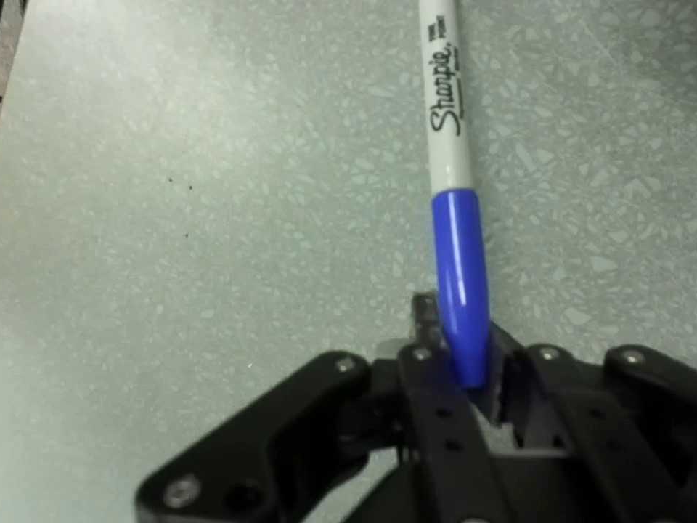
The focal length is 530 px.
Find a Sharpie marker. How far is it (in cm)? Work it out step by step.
Pixel: (459, 271)
Opposite edges: (432, 195), (474, 192)
Size in pixels = sqrt((474 - 432)^2 + (195 - 192)^2) = 42 px
Real size: about 1.2 cm
Depth = focal length * real size / size in pixels = 530 * 1.2 / 42 = 15.1 cm
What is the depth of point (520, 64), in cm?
16.8
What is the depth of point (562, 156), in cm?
17.2
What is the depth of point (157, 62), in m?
0.234
